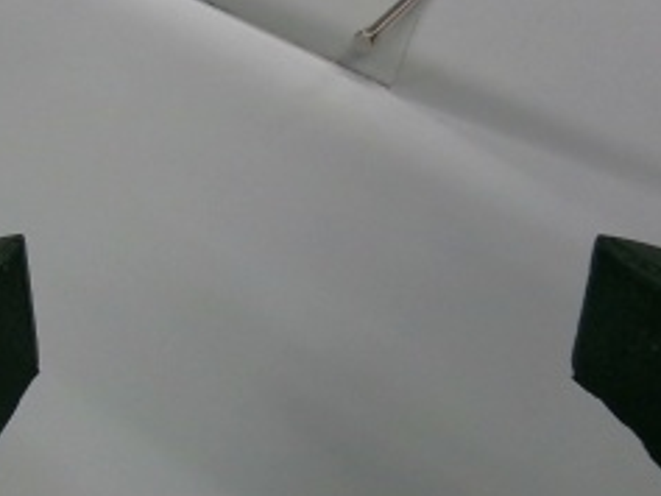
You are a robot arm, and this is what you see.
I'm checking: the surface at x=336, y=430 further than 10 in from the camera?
no

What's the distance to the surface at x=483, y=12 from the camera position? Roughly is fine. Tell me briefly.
The surface at x=483, y=12 sits 10 in from the camera.

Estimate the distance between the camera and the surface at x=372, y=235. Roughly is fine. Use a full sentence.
The surface at x=372, y=235 lies at roughly 8 in from the camera.

